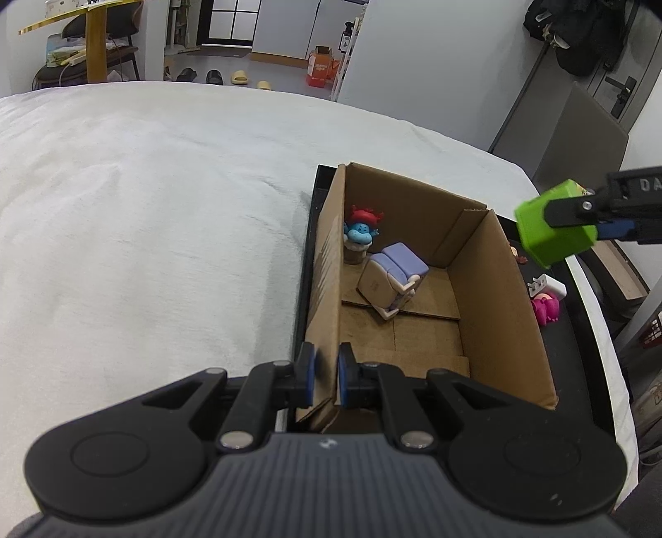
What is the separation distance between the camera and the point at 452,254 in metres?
0.314

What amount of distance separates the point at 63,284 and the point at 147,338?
122 mm

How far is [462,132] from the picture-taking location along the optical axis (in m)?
1.589

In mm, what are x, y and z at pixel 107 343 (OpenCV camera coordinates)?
(-186, 58, 207)

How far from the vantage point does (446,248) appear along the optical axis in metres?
0.308

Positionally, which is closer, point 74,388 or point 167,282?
point 74,388

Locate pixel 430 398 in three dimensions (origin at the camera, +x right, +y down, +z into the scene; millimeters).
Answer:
(32, 39, 87)

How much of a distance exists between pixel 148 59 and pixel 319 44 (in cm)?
156.5

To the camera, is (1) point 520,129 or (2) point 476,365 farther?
(1) point 520,129

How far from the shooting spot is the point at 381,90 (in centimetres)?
148.3

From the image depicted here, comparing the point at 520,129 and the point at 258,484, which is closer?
the point at 258,484

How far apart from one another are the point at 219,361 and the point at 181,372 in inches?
1.29

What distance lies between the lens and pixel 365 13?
1.147 metres

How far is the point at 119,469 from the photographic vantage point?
41mm

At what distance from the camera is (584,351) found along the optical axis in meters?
0.325

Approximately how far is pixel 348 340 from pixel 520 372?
14.4 cm

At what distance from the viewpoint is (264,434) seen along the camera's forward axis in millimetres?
63

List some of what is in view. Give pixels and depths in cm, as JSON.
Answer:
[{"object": "blue figurine", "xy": [361, 234], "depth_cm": 27.9}, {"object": "pink toy", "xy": [545, 311], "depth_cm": 32.5}, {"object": "purple-and-beige toy", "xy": [390, 282], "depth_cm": 24.5}, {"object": "cardboard box", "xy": [502, 298], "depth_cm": 23.4}]
